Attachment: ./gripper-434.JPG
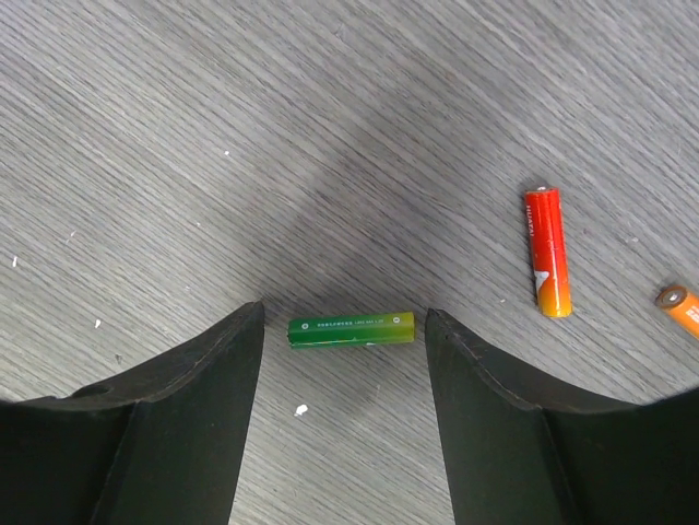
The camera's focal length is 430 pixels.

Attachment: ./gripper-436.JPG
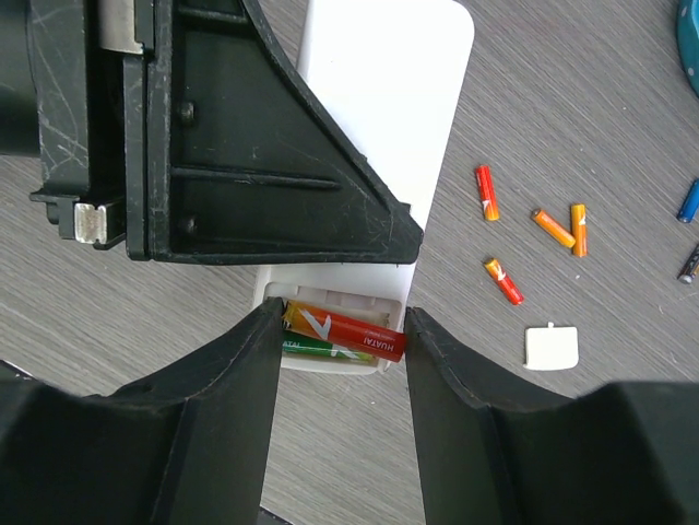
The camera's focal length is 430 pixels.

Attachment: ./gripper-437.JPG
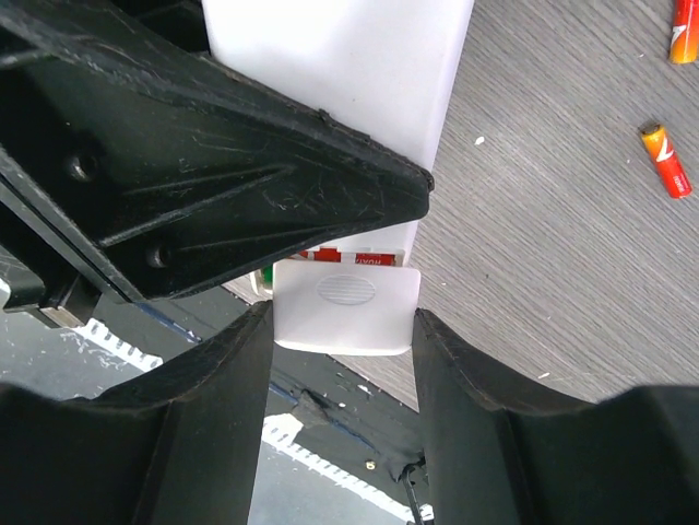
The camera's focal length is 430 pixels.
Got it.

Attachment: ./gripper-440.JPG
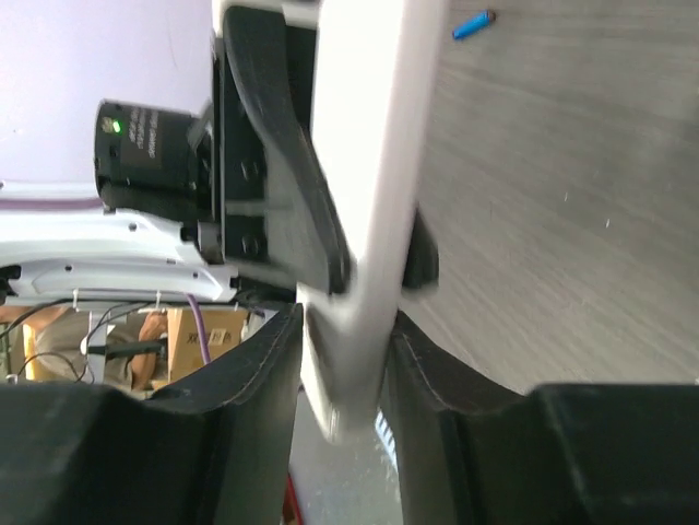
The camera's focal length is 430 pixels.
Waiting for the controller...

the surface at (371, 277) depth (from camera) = 0.109 metres.
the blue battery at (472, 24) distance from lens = 0.352 metres.
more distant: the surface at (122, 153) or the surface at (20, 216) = The surface at (20, 216).
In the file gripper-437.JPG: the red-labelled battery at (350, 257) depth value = 0.140 metres.
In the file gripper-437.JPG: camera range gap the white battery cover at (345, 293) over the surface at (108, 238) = 0.046 metres.
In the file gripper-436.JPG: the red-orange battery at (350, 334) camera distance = 0.144 metres.
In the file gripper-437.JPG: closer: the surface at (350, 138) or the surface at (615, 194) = The surface at (350, 138).
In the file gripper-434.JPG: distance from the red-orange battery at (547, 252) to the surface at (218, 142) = 0.112 metres.
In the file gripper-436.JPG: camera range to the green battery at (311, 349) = 0.151 metres.
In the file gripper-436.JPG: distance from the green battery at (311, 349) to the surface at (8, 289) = 0.232 metres.
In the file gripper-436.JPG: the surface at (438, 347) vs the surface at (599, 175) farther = The surface at (599, 175).
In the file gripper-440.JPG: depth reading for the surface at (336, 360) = 0.122 metres.
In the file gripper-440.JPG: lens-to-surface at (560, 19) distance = 0.288 metres.
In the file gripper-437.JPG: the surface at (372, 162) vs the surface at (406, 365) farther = The surface at (406, 365).
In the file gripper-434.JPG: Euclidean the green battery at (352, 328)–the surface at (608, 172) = 0.100 metres.
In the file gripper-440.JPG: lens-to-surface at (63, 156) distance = 0.620 metres.
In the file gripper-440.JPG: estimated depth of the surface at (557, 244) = 0.280 metres.
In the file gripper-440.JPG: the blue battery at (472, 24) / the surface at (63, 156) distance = 0.588 metres.
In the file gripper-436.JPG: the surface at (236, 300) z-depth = 0.298 metres.
